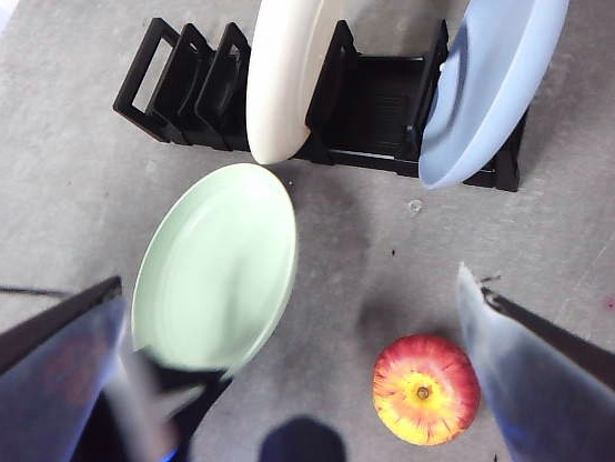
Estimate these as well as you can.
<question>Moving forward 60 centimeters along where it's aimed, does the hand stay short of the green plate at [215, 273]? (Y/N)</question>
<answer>N</answer>
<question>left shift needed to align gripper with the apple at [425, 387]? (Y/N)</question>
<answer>N</answer>
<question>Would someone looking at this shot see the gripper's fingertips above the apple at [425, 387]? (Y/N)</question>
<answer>Y</answer>
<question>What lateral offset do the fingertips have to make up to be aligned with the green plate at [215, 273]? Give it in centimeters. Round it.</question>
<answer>Left by 7 centimeters</answer>
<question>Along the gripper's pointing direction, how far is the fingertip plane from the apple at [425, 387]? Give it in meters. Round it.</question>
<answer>Approximately 0.14 meters</answer>
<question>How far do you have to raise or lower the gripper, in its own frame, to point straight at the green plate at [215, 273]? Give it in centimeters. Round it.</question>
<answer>Down by 16 centimeters</answer>
